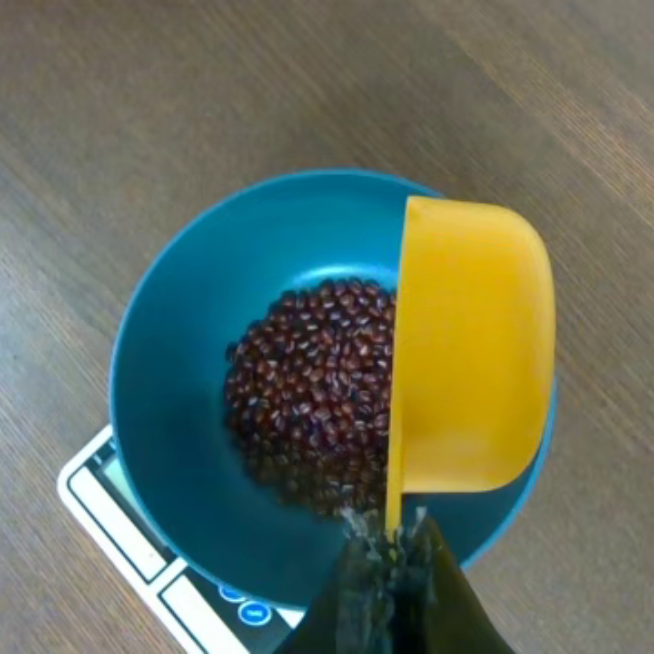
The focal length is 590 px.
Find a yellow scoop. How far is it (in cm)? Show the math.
Position in the image: (475, 287)
Endpoints: (392, 363), (552, 373)
Size in pixels = sqrt((552 - 392)**2 + (373 - 363)**2) = 160 px
True size ~ 3.0 cm
Distance from the camera = focal length * true size / size in pixels = 590 * 3.0 / 160 = 11.1 cm
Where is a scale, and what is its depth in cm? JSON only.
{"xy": [220, 624], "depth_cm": 28.4}
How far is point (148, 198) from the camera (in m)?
0.343
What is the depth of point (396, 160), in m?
0.351
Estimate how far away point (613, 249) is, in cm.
34.4
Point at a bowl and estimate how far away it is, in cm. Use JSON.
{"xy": [306, 227], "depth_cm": 26.6}
